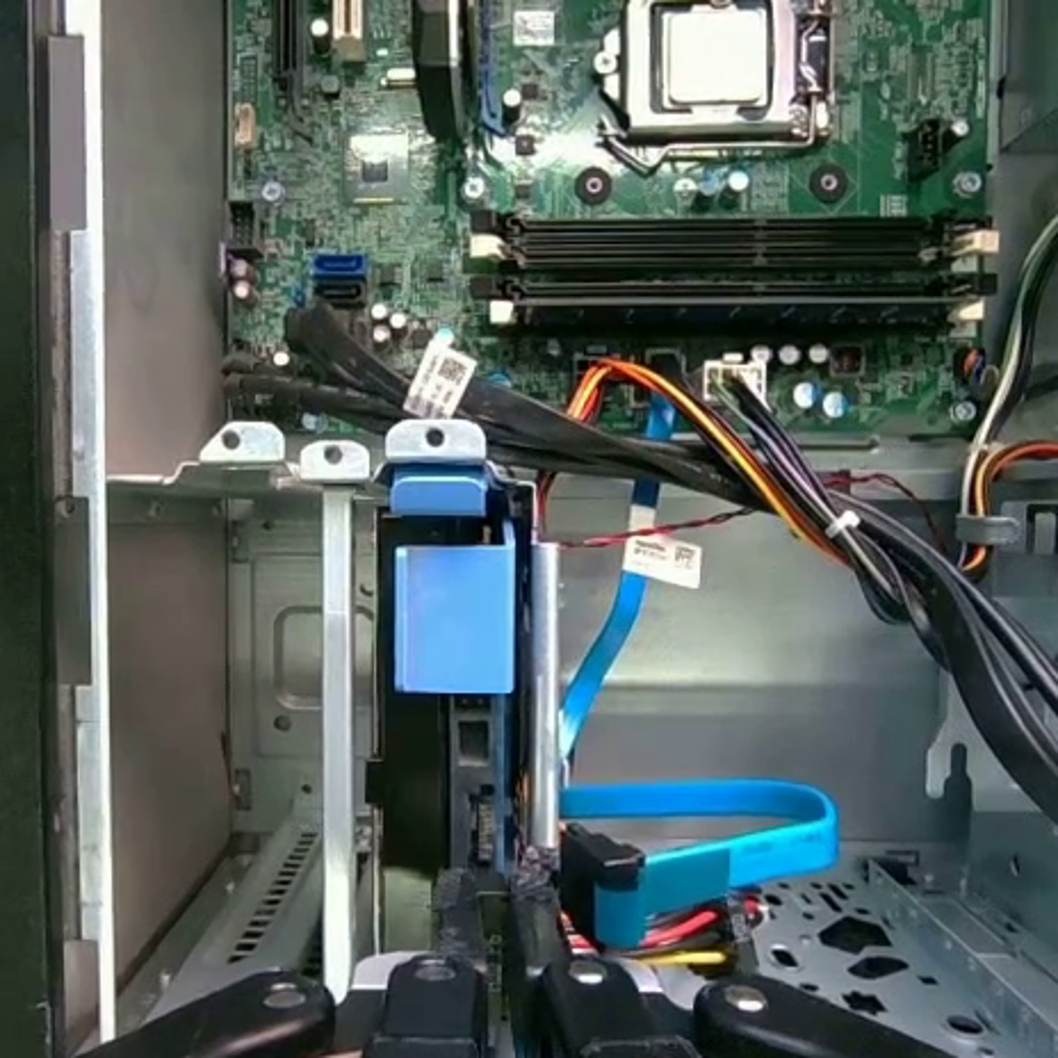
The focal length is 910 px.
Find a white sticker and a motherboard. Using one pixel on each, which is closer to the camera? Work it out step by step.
White sticker: at (657, 557), depth ≈ 25.5 cm
Motherboard: at (703, 192), depth ≈ 28.7 cm
Compare the depths: 25.5 < 28.7
Answer: white sticker
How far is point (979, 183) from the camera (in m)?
0.282
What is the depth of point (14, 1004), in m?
0.149
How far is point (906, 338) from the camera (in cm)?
28.8
